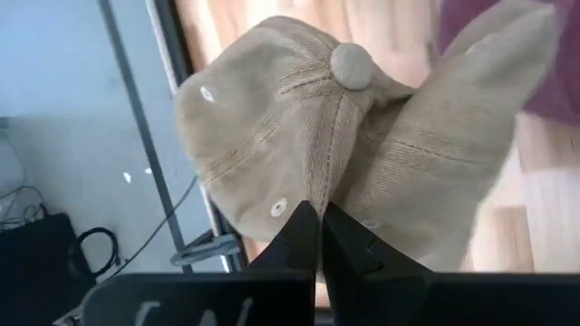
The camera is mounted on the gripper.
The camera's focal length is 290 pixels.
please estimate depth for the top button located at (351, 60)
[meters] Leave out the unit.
0.114
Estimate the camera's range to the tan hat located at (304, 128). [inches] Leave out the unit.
4.6
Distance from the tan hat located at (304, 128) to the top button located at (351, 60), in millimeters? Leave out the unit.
32
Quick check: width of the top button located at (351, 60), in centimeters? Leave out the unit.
1.9
